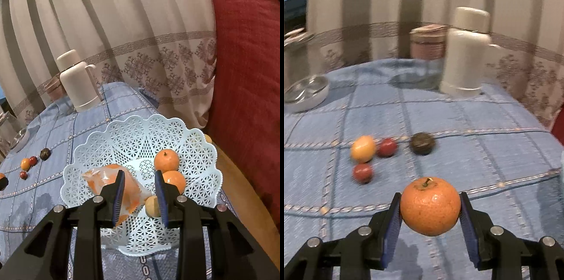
range the white thermos at (468, 54) to the blue checked tablecloth at (288, 206): 47.4 cm
the dark fruit at (422, 143) camera depth: 28.0 cm
distance from camera to the orange tangerine at (430, 206): 9.2 cm
nearer of the white thermos at (468, 54) and the blue checked tablecloth at (288, 206): the blue checked tablecloth
